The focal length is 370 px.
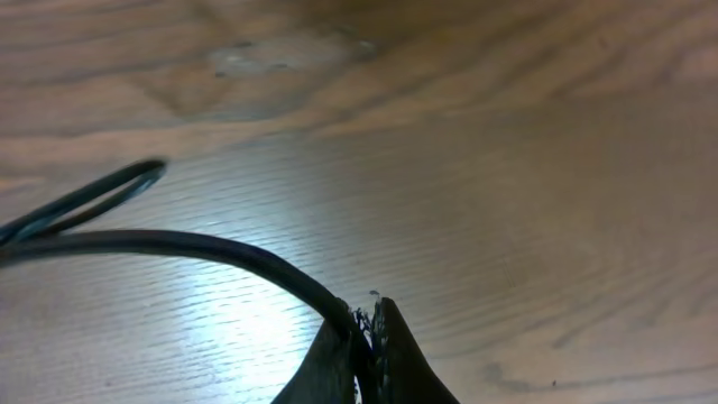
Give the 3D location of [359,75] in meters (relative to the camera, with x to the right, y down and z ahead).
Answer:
(0.002, -0.067, 0.195)

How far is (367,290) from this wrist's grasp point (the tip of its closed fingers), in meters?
0.14

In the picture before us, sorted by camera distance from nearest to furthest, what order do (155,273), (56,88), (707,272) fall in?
(56,88) < (155,273) < (707,272)

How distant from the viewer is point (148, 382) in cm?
22.8

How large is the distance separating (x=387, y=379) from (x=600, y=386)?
12.27 inches

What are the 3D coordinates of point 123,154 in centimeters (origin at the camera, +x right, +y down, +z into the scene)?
(-12.2, -2.4, 19.0)

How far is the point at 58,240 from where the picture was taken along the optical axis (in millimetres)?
197

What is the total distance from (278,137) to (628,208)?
231mm

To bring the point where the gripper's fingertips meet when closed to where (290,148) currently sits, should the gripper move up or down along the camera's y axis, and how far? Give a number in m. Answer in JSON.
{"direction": "up", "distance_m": 0.063}

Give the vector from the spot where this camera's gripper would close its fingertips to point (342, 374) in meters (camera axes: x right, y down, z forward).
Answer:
(-0.002, -0.004, -0.031)

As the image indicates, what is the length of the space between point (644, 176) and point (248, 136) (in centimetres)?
25.0

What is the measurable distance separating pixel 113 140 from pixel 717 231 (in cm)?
39.1

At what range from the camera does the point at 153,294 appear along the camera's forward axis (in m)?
0.21

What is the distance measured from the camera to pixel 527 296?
0.25 m

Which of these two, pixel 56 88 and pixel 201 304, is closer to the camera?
pixel 56 88

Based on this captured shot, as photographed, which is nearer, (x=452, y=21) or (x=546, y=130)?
(x=452, y=21)

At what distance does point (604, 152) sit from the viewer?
0.23 m

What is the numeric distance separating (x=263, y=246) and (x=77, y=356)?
13.1 cm

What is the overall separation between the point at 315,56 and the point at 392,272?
0.440 ft

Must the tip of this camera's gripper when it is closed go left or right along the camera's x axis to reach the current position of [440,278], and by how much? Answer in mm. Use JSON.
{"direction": "right", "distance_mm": 55}

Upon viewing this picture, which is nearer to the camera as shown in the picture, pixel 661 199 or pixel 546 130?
pixel 546 130

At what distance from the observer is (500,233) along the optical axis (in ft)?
0.76

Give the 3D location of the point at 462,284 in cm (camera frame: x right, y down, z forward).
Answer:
(7.0, 5.5, 23.9)

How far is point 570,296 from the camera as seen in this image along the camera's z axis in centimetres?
25.4

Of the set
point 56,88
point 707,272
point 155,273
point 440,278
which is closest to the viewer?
point 56,88

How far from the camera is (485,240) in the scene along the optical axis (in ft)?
0.76

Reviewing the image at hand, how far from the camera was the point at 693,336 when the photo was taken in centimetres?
28.0
